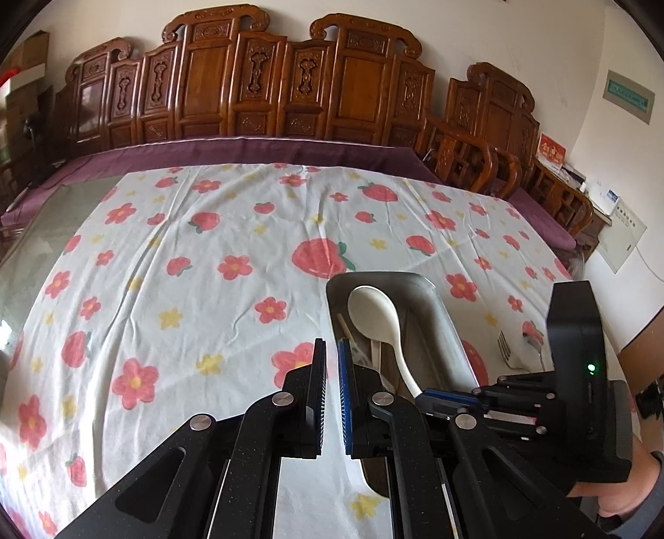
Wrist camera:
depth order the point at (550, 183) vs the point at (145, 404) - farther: the point at (550, 183)
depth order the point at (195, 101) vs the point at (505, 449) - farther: the point at (195, 101)
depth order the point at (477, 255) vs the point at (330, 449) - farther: the point at (477, 255)
